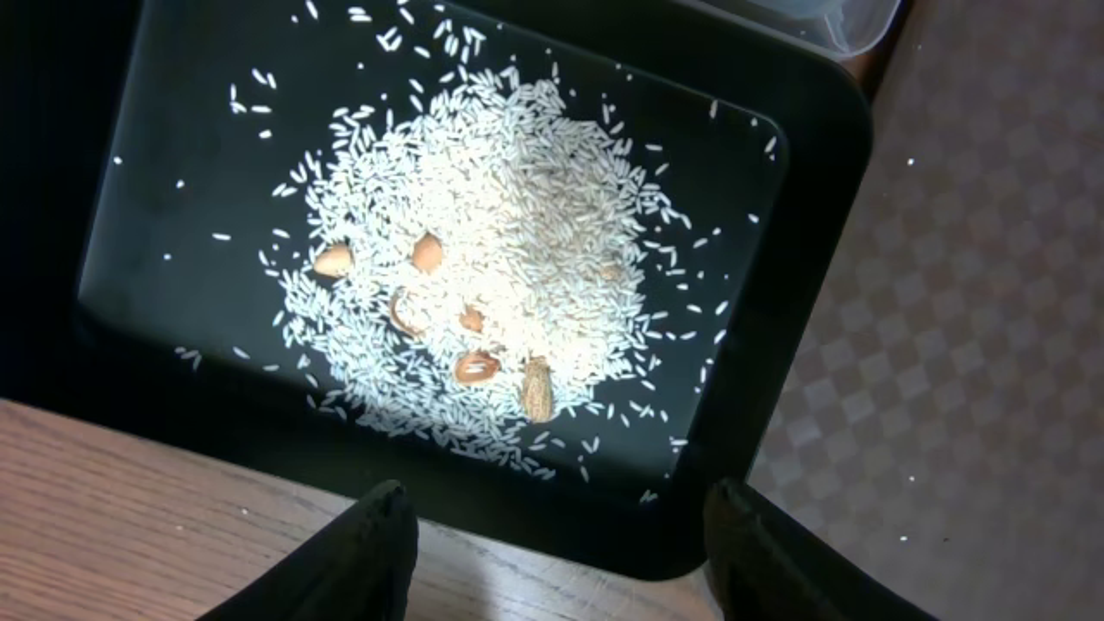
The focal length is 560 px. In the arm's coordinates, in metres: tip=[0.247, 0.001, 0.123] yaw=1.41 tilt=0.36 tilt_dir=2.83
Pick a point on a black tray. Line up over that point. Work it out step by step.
Black tray: at (90, 371)
Going straight down, the gripper lands at: (534, 363)
Gap right in the image: about -0.169 m
Gap up in the image: about -0.003 m
Image right, in the arm's axes = (cos(yaw), sin(yaw)) = (cos(1.41), sin(1.41)) = (0.160, 0.987)
Image up, in the arm's axes = (-sin(yaw), cos(yaw)) = (-0.987, 0.160)
Move = gap right * image right + gap up * image up = -0.169 * (0.160, 0.987) + (-0.003) * (-0.987, 0.160) = (-0.024, -0.167) m
New position = tip + move = (0.247, 0.001) + (-0.024, -0.167) = (0.223, -0.166) m
Distance to move = sqrt((-0.024)^2 + (-0.167)^2) = 0.169 m
Lined up before the move (within 0.02 m)? 0.169 >= 0.02, so no
